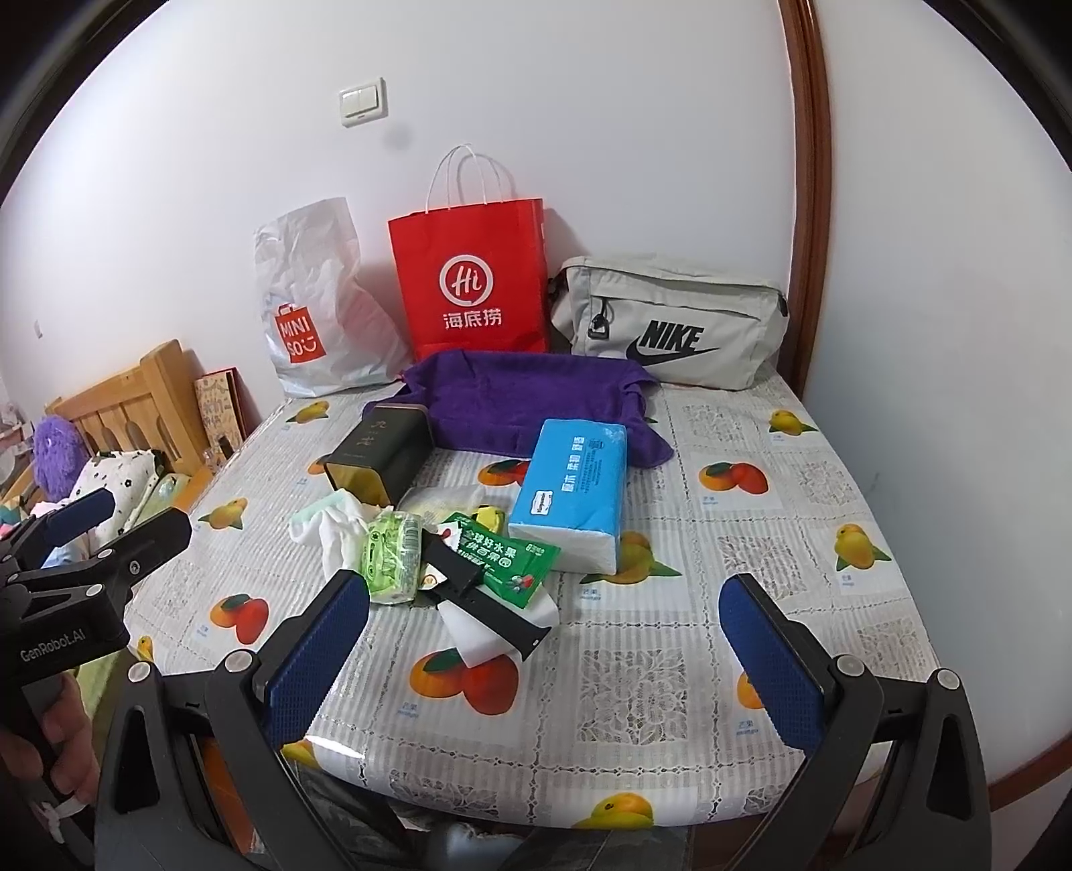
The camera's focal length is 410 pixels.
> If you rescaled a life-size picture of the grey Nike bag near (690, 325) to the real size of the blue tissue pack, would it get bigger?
No.
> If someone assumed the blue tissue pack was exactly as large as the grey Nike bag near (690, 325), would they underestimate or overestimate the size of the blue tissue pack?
Overestimate.
